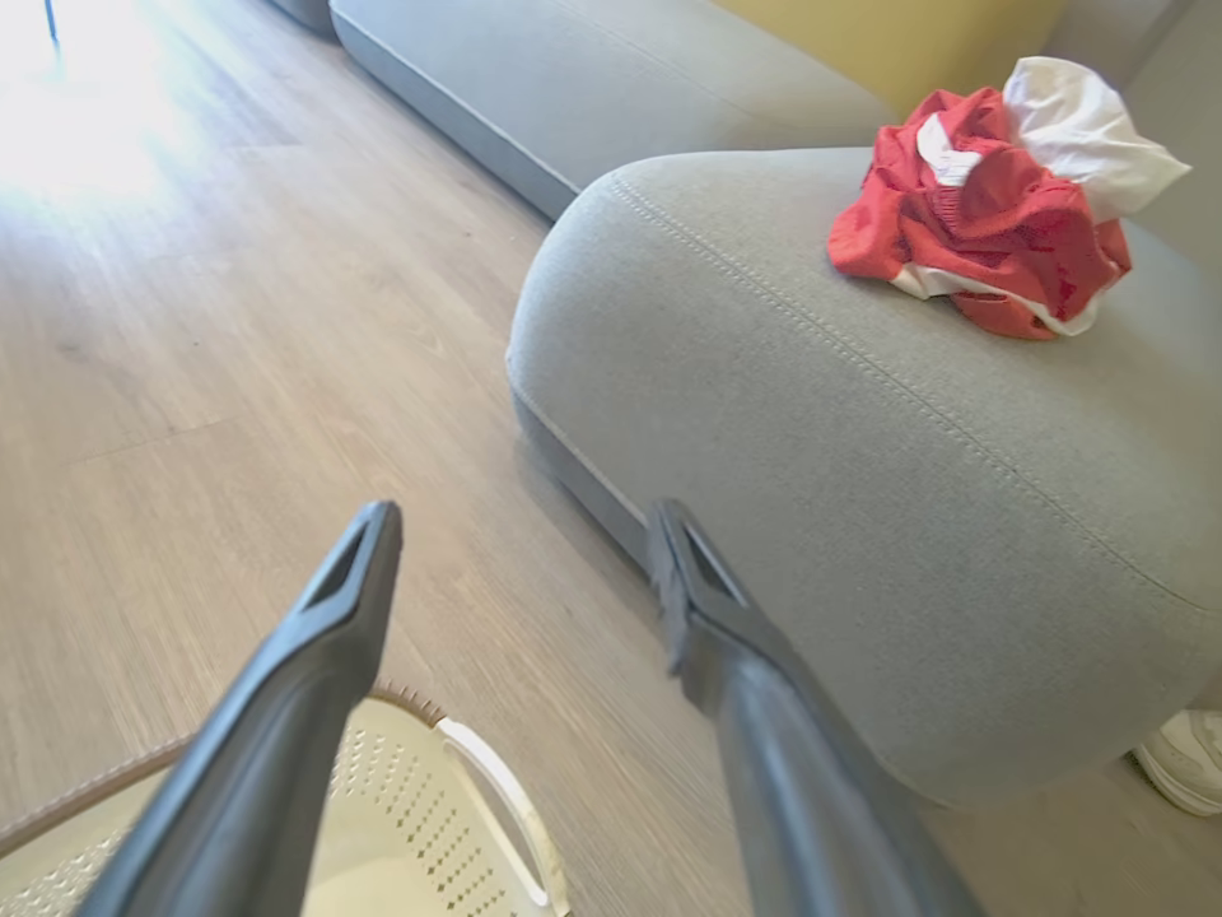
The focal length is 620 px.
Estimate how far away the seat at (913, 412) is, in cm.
41.0
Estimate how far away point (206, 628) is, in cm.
50.0
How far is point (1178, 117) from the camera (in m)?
1.204
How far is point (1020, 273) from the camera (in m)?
0.391
